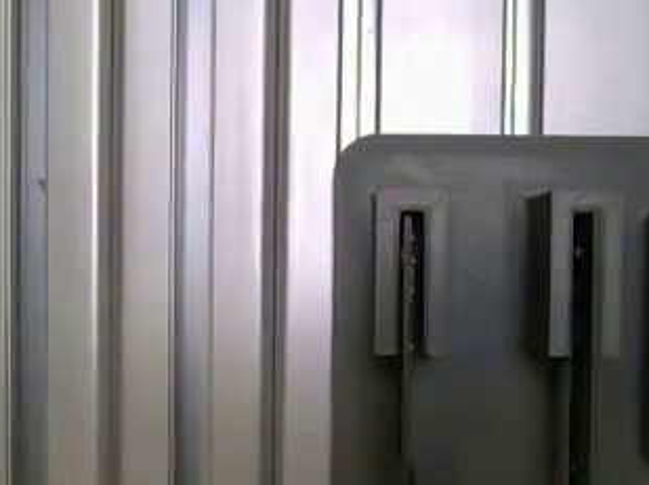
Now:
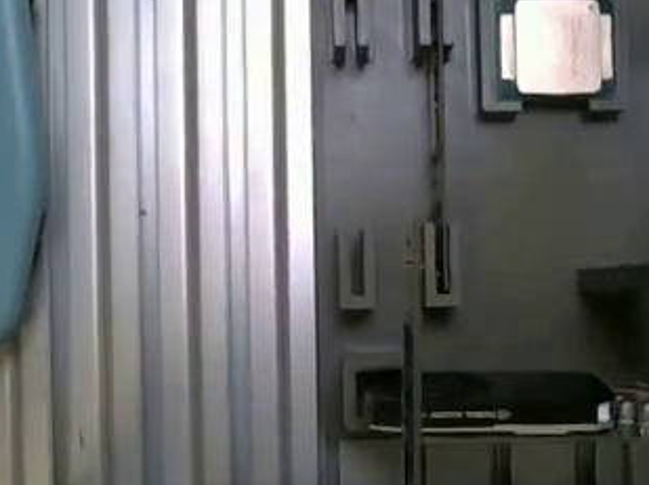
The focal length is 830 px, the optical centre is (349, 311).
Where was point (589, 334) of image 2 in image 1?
out of view
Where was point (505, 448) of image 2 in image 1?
out of view
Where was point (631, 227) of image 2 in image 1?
out of view
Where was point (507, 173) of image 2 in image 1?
out of view
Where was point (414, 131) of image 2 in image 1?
[520, 476]
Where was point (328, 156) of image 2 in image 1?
out of view
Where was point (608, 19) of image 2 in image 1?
out of view
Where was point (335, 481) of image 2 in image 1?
out of view
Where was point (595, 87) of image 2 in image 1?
out of view
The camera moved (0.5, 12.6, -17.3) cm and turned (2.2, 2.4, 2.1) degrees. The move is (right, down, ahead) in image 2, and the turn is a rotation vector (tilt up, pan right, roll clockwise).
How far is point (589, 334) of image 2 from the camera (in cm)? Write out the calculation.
Match in image 1: out of view, so can't triangulate
Depth by eye ≈ 37.2 cm
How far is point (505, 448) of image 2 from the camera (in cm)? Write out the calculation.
Match in image 1: out of view, so can't triangulate
Depth by eye ≈ 38.0 cm
